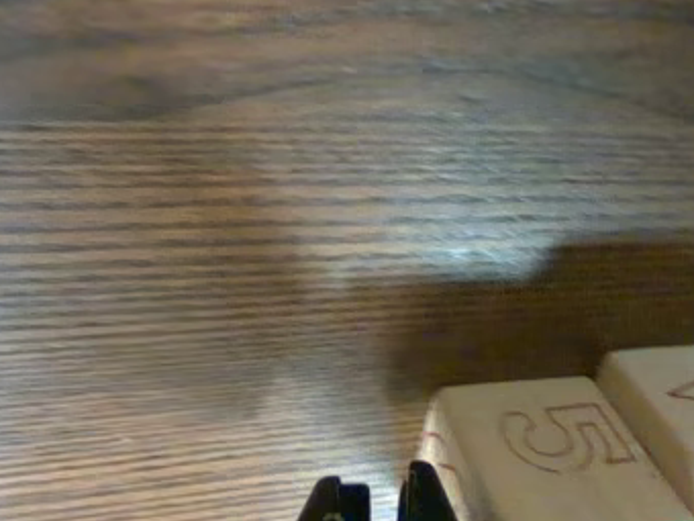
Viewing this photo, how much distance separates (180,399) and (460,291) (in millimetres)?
45

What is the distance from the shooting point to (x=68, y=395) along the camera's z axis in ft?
0.307

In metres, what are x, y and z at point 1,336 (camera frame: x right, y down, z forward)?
(-0.045, 0.010, 0.086)

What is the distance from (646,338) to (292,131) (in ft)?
0.242

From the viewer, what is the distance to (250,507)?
11.5cm

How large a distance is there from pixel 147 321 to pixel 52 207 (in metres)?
0.020

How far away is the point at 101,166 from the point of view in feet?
0.254

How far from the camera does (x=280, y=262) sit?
0.090 m

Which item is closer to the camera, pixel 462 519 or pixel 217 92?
pixel 217 92

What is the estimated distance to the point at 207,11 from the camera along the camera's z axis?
0.071 meters

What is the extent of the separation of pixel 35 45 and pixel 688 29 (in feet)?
0.255

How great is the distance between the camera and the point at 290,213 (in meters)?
0.086

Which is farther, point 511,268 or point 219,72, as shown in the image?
point 511,268

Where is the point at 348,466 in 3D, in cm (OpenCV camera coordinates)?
(0.0, 3.6, 11.5)

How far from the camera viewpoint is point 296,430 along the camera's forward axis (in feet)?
0.351

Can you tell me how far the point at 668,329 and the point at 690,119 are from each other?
0.131 ft

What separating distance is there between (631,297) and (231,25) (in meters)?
0.076

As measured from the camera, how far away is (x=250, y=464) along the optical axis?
0.358ft

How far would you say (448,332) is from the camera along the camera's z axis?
0.338 ft

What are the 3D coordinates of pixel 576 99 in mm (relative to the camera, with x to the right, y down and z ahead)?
(30, -21, 86)
